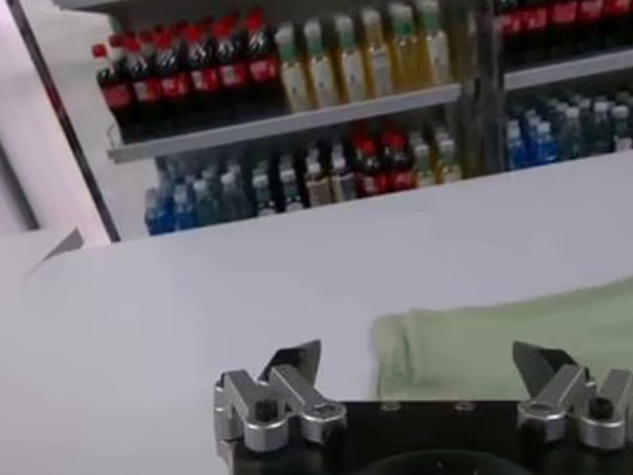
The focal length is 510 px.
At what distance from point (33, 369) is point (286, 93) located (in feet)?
3.382

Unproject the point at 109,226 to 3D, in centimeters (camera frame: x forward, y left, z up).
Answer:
(133.5, 50.6, 2.7)

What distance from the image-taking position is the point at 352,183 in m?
1.369

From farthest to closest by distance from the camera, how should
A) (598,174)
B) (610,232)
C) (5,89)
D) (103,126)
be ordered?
(5,89) → (103,126) → (598,174) → (610,232)

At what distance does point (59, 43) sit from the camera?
1.307 meters

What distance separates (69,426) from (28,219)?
2082mm

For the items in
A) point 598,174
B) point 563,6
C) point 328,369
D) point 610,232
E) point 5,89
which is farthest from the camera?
point 5,89

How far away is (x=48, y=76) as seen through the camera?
3.886 feet

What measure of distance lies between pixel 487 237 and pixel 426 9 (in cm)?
98.7

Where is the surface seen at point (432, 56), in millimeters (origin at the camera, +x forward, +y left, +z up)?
(1235, -291, 453)

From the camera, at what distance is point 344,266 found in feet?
1.356

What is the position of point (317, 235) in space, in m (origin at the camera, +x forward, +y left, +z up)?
(0.470, -0.002, 0.001)

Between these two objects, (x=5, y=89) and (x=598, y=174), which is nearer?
(x=598, y=174)

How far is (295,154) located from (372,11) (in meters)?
0.470

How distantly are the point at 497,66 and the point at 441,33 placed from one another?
17.0 centimetres

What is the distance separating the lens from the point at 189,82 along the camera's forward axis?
128.4 centimetres

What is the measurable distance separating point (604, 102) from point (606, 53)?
13.1 centimetres

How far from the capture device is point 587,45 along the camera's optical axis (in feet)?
4.014

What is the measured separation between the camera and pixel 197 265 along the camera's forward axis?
471 millimetres

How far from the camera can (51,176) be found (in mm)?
2180

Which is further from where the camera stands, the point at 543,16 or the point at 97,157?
the point at 97,157

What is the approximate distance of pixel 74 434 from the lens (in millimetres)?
319

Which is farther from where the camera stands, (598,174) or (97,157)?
(97,157)
